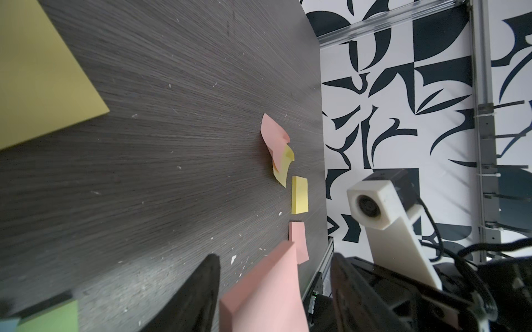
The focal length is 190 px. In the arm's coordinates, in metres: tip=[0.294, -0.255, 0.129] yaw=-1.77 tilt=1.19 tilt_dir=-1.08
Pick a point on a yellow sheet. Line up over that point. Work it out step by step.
Yellow sheet: pixel (50, 98)
Going straight down, the gripper lands at: (147, 240)
Error right in the image ≈ -0.063 m
Error up in the image ≈ 0.080 m
Image right, in the arm's axes = (cos(yaw), sin(yaw)) = (cos(-1.77), sin(-1.77)) = (-0.198, -0.980)
Image up, in the arm's axes = (-sin(yaw), cos(yaw)) = (0.980, -0.198)
Move = error right * image right + error up * image up = -0.063 * (-0.198, -0.980) + 0.080 * (0.980, -0.198) = (0.091, 0.046) m
New position = tip + move = (0.294, -0.255) + (0.091, 0.046) = (0.385, -0.209) m
Distance to move = sqrt(0.091^2 + 0.046^2) = 0.102 m
Already lined up (within 0.02 m)? 0.102 >= 0.02, so no
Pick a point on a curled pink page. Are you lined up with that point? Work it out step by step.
Curled pink page: pixel (276, 137)
Going straight down, the gripper lands at: (147, 240)
Error right in the image ≈ 0.193 m
Error up in the image ≈ 0.123 m
Image right, in the arm's axes = (cos(yaw), sin(yaw)) = (cos(-1.77), sin(-1.77)) = (-0.198, -0.980)
Image up, in the arm's axes = (-sin(yaw), cos(yaw)) = (0.980, -0.198)
Move = error right * image right + error up * image up = 0.193 * (-0.198, -0.980) + 0.123 * (0.980, -0.198) = (0.082, -0.213) m
New position = tip + move = (0.294, -0.255) + (0.082, -0.213) = (0.376, -0.468) m
Distance to move = sqrt(0.082^2 + (-0.213)^2) = 0.228 m
Lined up (within 0.02 m)? 0.228 >= 0.02, so no
